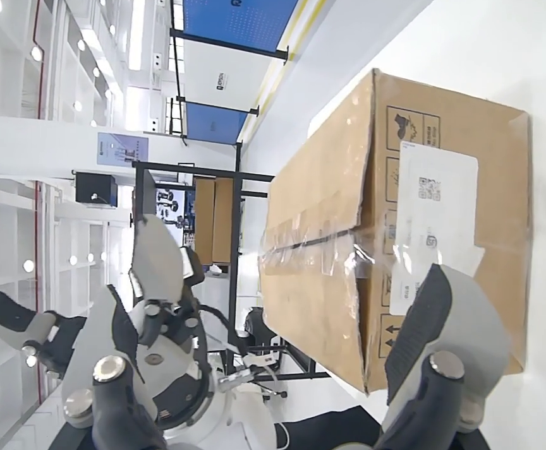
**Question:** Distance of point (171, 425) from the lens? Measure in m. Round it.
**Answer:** 0.23

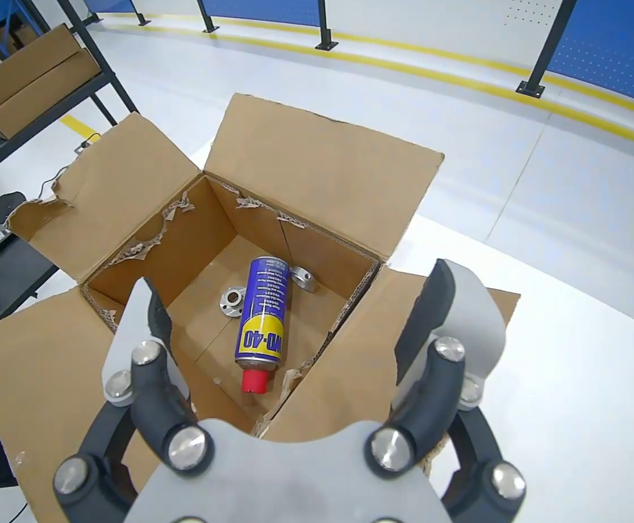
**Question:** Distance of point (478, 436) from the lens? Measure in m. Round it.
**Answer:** 0.08

